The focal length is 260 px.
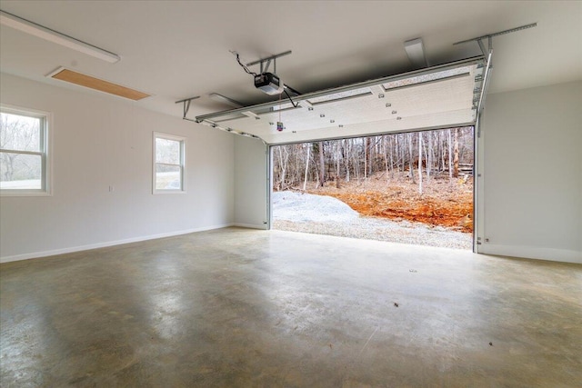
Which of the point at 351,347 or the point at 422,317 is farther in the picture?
the point at 422,317

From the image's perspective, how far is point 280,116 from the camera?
504cm

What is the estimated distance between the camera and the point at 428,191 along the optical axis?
7.77m

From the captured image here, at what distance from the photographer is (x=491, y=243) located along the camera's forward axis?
4848 mm

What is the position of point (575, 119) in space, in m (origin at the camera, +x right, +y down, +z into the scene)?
(4.59, -1.20, 4.23)

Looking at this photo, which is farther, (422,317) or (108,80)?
(108,80)

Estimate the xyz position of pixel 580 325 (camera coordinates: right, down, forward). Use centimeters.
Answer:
(259, 118, 235)

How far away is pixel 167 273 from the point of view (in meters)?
3.80

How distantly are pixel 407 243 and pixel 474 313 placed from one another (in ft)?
11.2

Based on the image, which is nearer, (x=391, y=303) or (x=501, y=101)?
(x=391, y=303)

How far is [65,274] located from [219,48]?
12.3ft

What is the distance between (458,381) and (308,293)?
65.7 inches

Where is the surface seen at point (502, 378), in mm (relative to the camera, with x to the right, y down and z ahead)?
(1355, 1183, 1679)

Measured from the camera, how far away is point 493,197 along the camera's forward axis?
482 centimetres

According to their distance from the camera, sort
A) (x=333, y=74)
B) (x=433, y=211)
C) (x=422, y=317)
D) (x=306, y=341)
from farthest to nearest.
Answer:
(x=433, y=211), (x=333, y=74), (x=422, y=317), (x=306, y=341)

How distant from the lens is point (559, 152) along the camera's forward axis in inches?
170

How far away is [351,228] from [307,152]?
3.27 metres

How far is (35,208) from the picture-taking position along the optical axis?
452 centimetres

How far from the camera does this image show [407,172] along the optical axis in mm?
8195

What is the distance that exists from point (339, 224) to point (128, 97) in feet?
20.6

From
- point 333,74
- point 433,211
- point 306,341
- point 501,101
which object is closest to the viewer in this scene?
point 306,341

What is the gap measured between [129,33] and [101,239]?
421 centimetres

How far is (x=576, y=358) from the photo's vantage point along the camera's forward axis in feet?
6.21
